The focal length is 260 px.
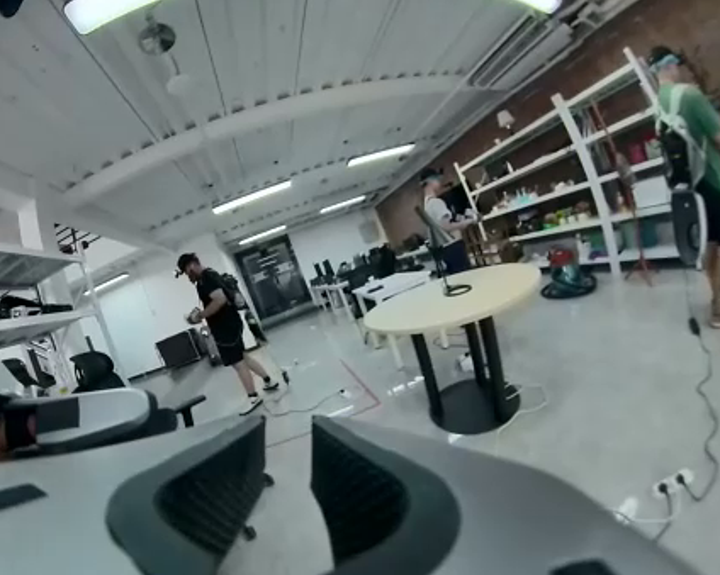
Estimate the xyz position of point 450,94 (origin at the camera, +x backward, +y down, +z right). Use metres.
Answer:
(-2.886, -2.458, 1.293)

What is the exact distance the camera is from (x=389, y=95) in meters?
2.519

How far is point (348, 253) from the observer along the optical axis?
5.140 meters

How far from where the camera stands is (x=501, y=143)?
3082 mm

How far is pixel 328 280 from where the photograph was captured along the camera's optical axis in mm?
4728

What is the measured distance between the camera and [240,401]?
8.099ft

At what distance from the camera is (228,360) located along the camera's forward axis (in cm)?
228.9

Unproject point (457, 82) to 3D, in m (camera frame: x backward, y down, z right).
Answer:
(-2.778, -2.570, 1.379)

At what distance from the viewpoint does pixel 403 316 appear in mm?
1270

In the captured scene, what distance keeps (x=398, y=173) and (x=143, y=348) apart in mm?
6003

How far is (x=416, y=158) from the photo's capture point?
16.590 feet

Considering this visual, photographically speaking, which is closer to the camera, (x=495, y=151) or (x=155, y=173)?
(x=155, y=173)

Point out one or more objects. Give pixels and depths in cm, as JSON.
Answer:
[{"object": "table", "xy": [466, 301], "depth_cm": 115.6}]

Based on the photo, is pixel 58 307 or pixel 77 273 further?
pixel 77 273

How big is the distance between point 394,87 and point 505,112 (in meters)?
1.526

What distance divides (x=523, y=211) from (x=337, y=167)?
3.035 m

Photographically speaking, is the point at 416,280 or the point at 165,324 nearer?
the point at 416,280

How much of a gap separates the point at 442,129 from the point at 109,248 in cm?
629.0
